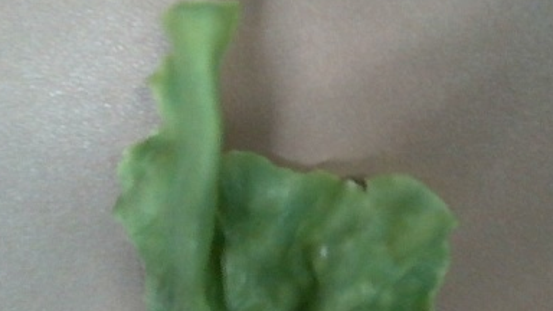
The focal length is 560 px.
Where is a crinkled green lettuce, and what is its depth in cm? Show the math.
Position in the image: (270, 258)
Edge pixels: (128, 234), (434, 293)
Apparent size = sqrt((434 - 128)^2 + (293 - 234)^2) = 312 px
Real size ≈ 7.5 cm
Depth = focal length * real size / apparent size = 560 * 7.5 / 312 = 13.5 cm
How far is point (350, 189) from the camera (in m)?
0.134
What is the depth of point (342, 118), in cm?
13.6
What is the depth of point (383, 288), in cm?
13.4
